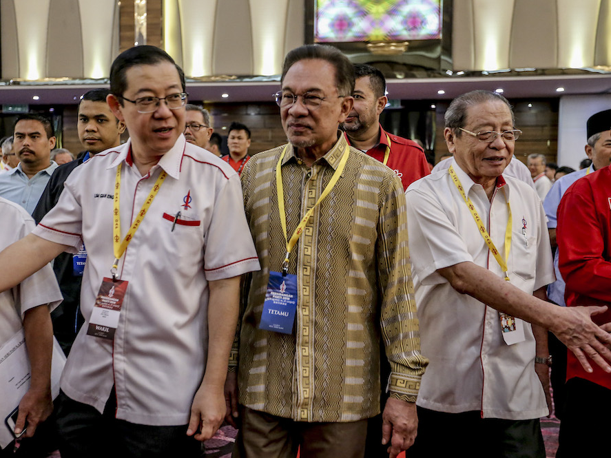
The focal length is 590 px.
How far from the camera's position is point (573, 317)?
6.06 feet

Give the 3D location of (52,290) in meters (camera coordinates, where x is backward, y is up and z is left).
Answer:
(-1.83, -0.19, 0.79)

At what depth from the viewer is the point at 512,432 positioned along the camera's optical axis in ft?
6.43

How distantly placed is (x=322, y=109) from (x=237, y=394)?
85 cm

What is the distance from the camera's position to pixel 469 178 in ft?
6.97

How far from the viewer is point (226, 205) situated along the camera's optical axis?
5.28 feet

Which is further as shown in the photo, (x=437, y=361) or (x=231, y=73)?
(x=231, y=73)

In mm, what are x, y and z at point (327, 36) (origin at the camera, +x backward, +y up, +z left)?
(-10533, 3427, -391)

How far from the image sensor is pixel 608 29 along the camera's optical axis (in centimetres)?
1005

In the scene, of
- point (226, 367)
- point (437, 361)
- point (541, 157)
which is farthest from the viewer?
point (541, 157)

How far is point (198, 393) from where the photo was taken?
5.10 ft

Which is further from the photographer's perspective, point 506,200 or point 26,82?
point 26,82

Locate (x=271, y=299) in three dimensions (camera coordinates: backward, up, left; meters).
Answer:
(-1.63, -0.19, 0.10)

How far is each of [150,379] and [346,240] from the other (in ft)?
2.12

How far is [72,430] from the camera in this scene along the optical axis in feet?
5.32

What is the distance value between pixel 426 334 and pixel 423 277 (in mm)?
210

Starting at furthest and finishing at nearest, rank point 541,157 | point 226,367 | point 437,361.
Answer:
point 541,157
point 437,361
point 226,367

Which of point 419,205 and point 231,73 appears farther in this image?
point 231,73

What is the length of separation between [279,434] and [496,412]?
2.51 feet

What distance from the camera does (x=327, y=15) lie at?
34.4 ft

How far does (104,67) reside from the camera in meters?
11.1

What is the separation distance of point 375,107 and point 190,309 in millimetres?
1577

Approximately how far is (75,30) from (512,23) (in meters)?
7.96
